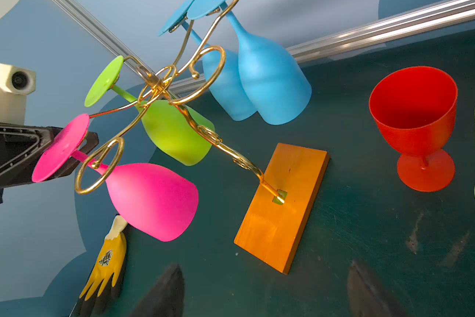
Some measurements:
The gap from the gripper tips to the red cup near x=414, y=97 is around 31cm.
